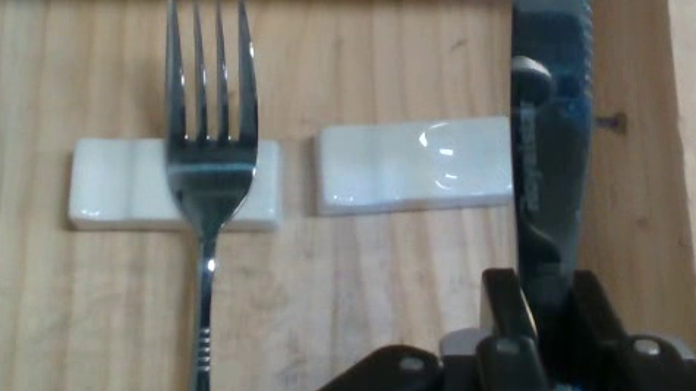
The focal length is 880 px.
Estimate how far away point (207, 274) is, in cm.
31.4
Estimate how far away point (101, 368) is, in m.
0.318
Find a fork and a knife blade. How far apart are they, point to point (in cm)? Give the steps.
Fork: at (211, 160), depth ≈ 31.6 cm
Knife blade: at (553, 43), depth ≈ 17.1 cm
Gap in the image plane ≈ 9.6 cm
Depth gap = 31.6 - 17.1 = 14.5 cm
Total distance = √(gap in the image plane² + depth gap²) = √(9.6² + 14.5²) = 17.4 cm
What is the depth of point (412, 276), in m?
0.334
